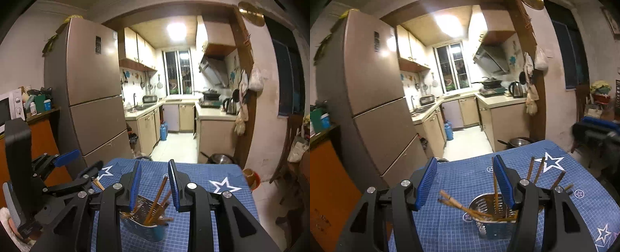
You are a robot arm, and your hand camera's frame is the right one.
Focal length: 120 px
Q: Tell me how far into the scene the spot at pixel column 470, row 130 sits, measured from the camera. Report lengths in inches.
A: Its depth is about 114.4 in.
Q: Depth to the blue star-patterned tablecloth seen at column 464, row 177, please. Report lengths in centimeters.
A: Estimated at 49.1 cm.
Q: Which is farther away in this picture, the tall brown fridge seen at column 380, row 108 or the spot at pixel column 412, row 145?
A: The spot at pixel column 412, row 145 is farther.
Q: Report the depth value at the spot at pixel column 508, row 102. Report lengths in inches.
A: The depth is 54.5 in.
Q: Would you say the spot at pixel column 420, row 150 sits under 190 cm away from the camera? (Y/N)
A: Y
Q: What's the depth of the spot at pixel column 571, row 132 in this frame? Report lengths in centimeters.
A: It's 123.9 cm away.
